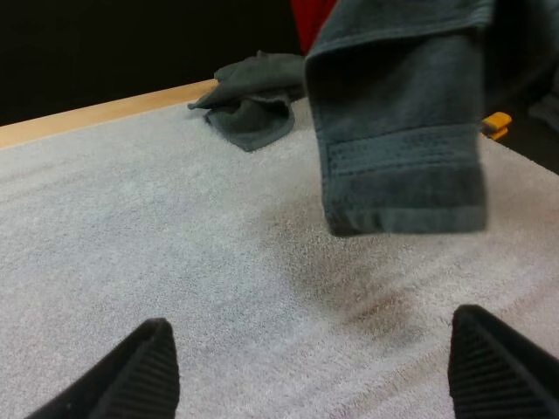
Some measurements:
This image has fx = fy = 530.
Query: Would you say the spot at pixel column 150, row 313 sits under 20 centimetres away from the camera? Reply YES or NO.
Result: NO
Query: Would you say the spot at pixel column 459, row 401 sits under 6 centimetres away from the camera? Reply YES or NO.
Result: NO
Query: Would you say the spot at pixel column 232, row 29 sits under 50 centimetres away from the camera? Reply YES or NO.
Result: NO
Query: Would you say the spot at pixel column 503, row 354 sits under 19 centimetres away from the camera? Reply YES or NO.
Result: YES
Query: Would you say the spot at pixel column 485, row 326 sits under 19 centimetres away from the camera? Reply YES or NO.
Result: YES
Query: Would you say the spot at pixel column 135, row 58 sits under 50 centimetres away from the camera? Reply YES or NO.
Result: NO
